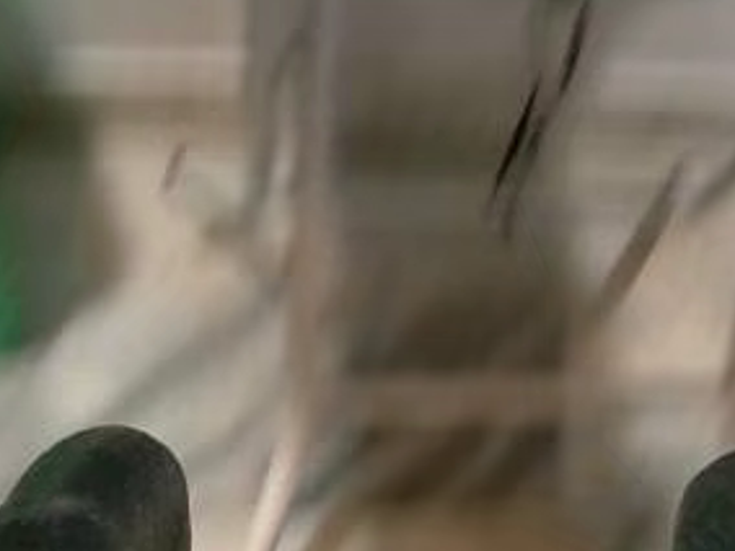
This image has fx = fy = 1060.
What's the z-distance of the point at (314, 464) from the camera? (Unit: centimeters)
Roughly 87.8 centimeters
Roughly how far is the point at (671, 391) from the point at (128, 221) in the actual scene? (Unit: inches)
Roughly 21.6 inches
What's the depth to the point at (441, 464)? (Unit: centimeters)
Roughly 88.9 centimeters
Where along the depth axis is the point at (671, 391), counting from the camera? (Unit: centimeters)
Roughly 87.5 centimeters
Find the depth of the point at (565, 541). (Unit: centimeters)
Roughly 85.1 centimeters
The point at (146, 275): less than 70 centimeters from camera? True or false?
False
